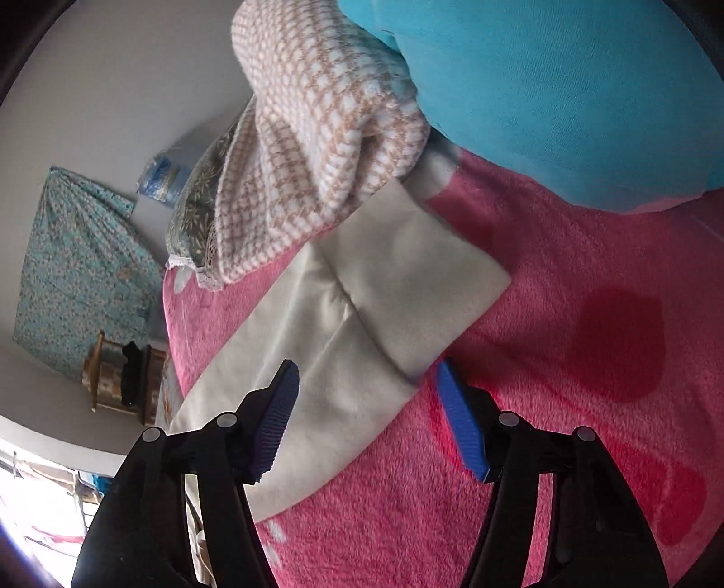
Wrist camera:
Input: How far would I have to move to get from the checked brown-and-white blanket located at (326, 118) to the pink blanket located at (565, 385) in a straight line? I need it in mm.
Output: ~167 millimetres
Input: How far would I have to move to get from the spot at pixel (287, 281) to the spot at pixel (280, 523) in a straight line? I need it in mm.
Output: ~170 millimetres
Input: How far would I have to move to get from the spot at pixel (490, 361) to the spot at pixel (216, 111) in a straight line? I need it in mm.
Output: ~1775 millimetres
Input: How far would I have to move to get from the spot at pixel (514, 209) to the spot at pixel (398, 391) in a straight line? I need it in mm.
Output: ~100 millimetres
Input: Give the depth of the checked brown-and-white blanket located at (326, 118) relative to the camera. I need it in mm.
Output: ~125 millimetres
Input: Note to self: check how much farther the spot at pixel (490, 361) is from the camera than the pink blanket located at (565, 385). I need it in mm.
Output: ~21 millimetres
Input: From the camera's point of view, how much farther is the spot at pixel (216, 111) than the spot at pixel (280, 523)? I need it in mm.
Output: ~1025 millimetres
Input: Between the spot at pixel (287, 281) and the spot at pixel (398, 391), what's closest to the camera?
Output: the spot at pixel (398, 391)
